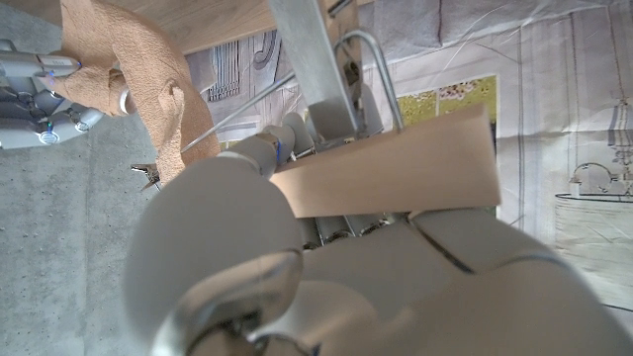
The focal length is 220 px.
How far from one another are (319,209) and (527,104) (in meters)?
0.361

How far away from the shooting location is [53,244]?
61.7 cm

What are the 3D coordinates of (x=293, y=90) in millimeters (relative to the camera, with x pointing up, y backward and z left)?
(207, -533, 44)

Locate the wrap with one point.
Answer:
(138, 68)

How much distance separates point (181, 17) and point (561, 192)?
75.4 centimetres

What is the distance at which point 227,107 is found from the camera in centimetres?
65.2

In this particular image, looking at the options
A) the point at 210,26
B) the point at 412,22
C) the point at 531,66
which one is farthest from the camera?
the point at 210,26

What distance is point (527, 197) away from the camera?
0.284 m

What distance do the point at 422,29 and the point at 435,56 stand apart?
0.055m

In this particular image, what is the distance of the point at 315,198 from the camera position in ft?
0.360

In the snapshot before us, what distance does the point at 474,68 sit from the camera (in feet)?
1.109

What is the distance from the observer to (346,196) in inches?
3.94

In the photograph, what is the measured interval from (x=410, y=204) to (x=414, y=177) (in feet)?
0.034

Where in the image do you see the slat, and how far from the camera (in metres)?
(397,169), 0.084 metres

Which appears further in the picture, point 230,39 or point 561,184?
point 230,39

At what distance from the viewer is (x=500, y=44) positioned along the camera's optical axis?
32.4 cm

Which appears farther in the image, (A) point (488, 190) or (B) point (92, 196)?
(B) point (92, 196)

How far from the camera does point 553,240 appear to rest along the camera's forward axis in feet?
0.881

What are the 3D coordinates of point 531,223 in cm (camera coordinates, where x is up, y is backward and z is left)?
(-4.7, -27.9, -28.0)
